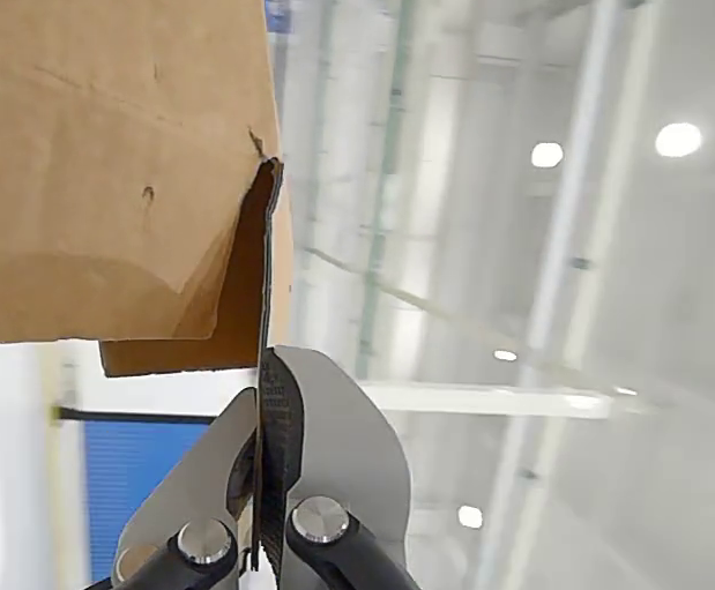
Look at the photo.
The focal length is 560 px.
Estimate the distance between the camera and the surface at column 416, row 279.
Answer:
About 5.42 meters.
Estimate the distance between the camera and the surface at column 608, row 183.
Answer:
About 4.04 meters.
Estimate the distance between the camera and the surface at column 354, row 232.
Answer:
About 5.27 meters.
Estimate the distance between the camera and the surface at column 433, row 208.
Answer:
About 5.35 meters.
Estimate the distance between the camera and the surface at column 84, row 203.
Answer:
About 0.11 meters.
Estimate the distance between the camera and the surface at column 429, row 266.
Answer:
About 5.44 meters.
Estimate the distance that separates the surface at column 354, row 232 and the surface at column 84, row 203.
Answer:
About 5.18 meters.
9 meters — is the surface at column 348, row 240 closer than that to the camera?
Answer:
Yep.
